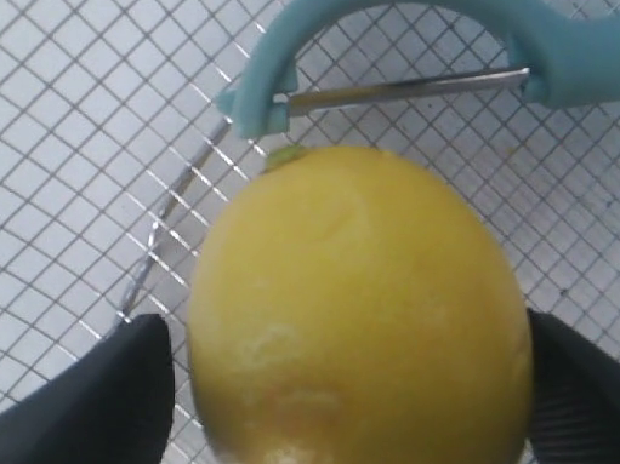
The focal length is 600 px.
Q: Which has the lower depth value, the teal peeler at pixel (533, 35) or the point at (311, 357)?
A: The point at (311, 357)
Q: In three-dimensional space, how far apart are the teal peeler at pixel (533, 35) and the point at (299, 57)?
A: 0.048 m
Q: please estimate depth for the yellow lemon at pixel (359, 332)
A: 0.083 m
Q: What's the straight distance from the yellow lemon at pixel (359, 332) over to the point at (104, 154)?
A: 0.074 m
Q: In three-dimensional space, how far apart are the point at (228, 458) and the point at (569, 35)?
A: 0.099 m
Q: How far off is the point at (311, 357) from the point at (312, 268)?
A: 0.012 m
